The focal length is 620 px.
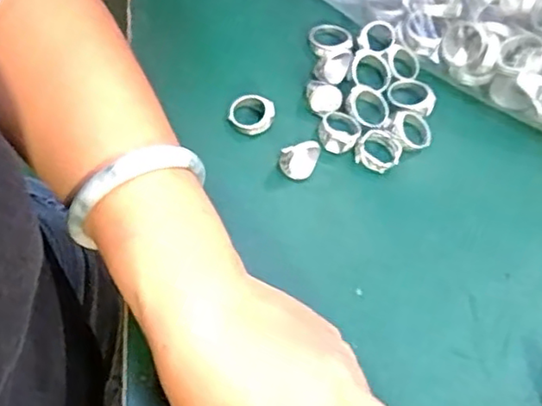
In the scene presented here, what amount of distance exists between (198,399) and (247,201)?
0.13 m

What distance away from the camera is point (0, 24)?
25.6 centimetres

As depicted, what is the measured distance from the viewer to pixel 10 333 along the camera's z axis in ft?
0.65

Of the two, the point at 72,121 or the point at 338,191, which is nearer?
the point at 72,121

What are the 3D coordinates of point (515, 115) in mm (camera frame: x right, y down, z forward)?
(144, -55, 414)

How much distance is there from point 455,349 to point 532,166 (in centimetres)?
12.8

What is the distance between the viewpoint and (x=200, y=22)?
0.40m

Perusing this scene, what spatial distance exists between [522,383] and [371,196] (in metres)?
0.11

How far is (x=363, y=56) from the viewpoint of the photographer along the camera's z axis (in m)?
0.40

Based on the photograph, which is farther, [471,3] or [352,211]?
[471,3]

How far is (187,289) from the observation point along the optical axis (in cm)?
24.5

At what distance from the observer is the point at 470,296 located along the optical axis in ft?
1.16

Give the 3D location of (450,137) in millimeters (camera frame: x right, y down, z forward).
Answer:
(103, -40, 400)

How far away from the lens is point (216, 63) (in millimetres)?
390

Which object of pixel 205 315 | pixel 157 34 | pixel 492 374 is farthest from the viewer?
pixel 157 34

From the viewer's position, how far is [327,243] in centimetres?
34.7

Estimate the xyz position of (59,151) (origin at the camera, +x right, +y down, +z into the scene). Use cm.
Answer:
(-9.4, -2.3, 26.4)

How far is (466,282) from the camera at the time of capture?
35.5 centimetres

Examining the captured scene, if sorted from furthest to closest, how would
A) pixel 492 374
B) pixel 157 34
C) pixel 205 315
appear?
pixel 157 34 → pixel 492 374 → pixel 205 315

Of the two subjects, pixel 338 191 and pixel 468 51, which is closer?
pixel 338 191

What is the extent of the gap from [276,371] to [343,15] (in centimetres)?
25.9

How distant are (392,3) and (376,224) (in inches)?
5.98

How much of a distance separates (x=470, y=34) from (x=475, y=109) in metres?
0.04
